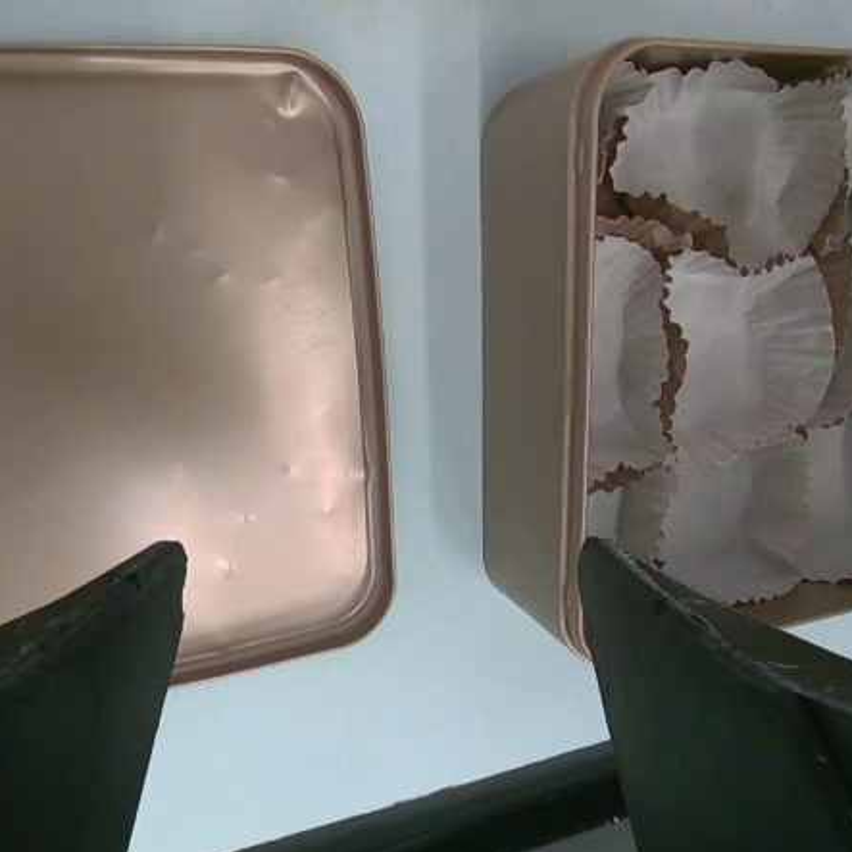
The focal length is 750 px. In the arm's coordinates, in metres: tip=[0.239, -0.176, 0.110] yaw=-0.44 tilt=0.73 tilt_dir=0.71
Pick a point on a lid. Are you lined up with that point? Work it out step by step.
Lid: at (58, 308)
Where the gripper would land, going straight down: (277, 457)
Offset right in the image ≈ -0.060 m
Offset up in the image ≈ 0.048 m
Image right, in the arm's axes = (cos(yaw), sin(yaw)) = (cos(-0.44), sin(-0.44)) = (0.905, -0.426)
Image up, in the arm's axes = (-sin(yaw), cos(yaw)) = (0.426, 0.905)
Move = offset right · image right + offset up · image up = -0.060 · (0.905, -0.426) + 0.048 · (0.426, 0.905) = (-0.034, 0.069) m
New position = tip + move = (0.239, -0.176) + (-0.034, 0.069) = (0.205, -0.107) m
Distance to move = √((-0.034)² + 0.069²) = 0.077 m
Lined up (within 0.02 m)? 0.077 ≥ 0.02, so no
